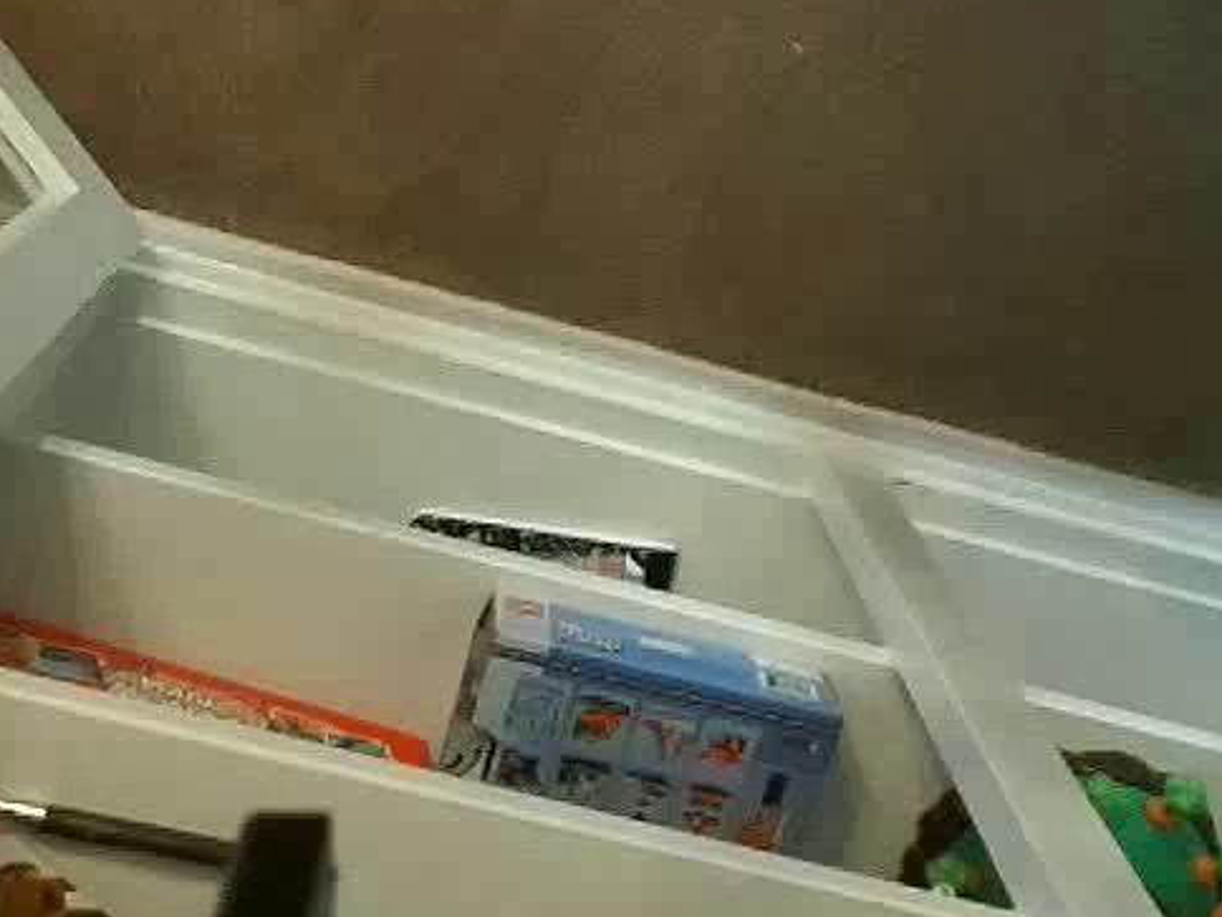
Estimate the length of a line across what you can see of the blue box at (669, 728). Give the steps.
Physical span: about 19.8 cm
Endpoints: (464, 676), (829, 770)
Span in the image = sqrt((829 - 464)^2 + (770 - 676)^2) = 377 px
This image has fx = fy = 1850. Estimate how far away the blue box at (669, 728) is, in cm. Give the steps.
Depth = focal length * physical span / span in the image = 1850 * 19.8 / 377 = 97.2 cm
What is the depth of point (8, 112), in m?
1.15
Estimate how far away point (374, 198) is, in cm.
131.6
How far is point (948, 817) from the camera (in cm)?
100.3
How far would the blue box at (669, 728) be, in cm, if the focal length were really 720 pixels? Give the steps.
Depth = focal length * physical span / span in the image = 720 * 19.8 / 377 = 37.8 cm
